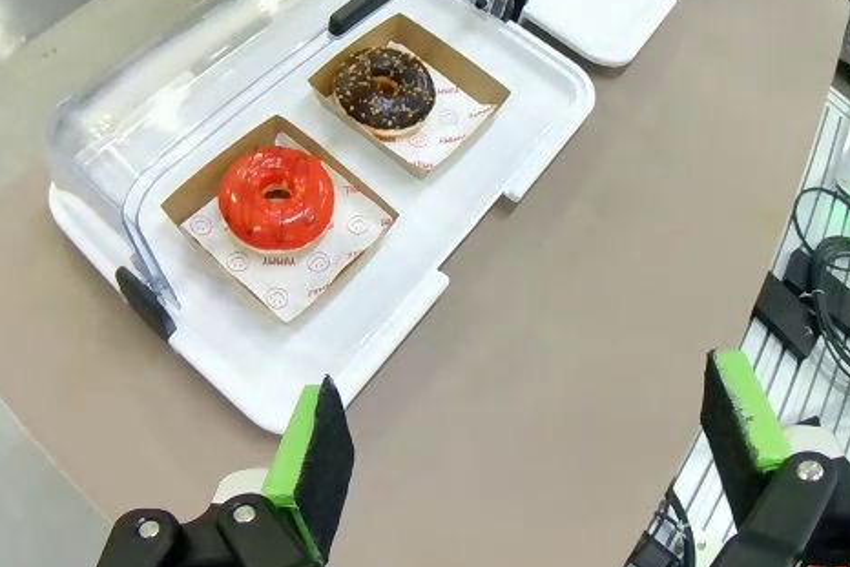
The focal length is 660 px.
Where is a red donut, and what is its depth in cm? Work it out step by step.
Location: (276, 195)
Endpoints: (217, 199), (334, 199)
Apparent size = 334 - 217 = 117 px
Actual size ~ 9.3 cm
Distance from the camera = focal length * actual size / apparent size = 660 * 9.3 / 117 = 52.5 cm
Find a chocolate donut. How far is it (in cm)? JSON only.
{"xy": [385, 88], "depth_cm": 59.3}
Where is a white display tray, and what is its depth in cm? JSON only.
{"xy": [259, 360], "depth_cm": 46.0}
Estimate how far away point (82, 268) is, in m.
0.467
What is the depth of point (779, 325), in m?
0.756
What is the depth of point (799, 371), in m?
0.739
